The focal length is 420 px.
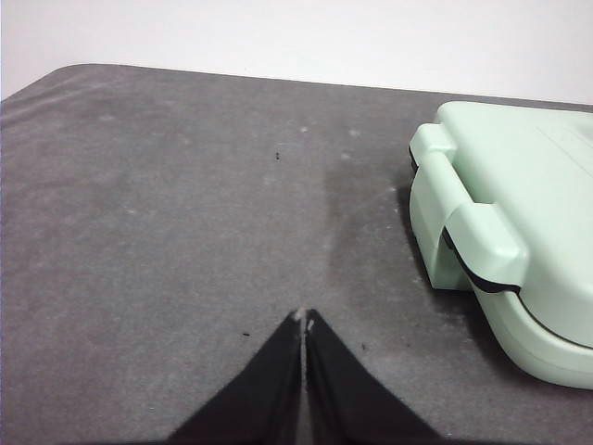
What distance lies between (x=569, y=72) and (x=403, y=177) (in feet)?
1.457

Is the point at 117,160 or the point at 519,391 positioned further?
the point at 117,160

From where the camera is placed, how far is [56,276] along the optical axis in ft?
0.933

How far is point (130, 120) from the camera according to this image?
1.639 feet

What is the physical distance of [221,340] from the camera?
253 mm

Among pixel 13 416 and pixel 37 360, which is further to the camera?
pixel 37 360

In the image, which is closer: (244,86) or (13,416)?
(13,416)

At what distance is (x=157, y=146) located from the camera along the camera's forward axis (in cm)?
45.2

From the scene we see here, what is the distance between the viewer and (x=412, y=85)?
68.7 cm

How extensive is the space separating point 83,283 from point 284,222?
15.6cm

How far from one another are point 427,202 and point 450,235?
0.053m

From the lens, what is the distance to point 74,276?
0.286 m

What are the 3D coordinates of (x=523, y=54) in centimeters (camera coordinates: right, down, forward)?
(34.4, -26.3, 66.0)

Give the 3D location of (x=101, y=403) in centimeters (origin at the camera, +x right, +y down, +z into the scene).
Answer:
(-10.3, 9.2, 21.6)

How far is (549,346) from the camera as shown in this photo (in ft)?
0.665

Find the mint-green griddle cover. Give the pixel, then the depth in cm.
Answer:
(519, 223), 22.7 cm

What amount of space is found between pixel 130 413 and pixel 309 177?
0.271m

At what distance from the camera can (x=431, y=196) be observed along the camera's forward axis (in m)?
0.293
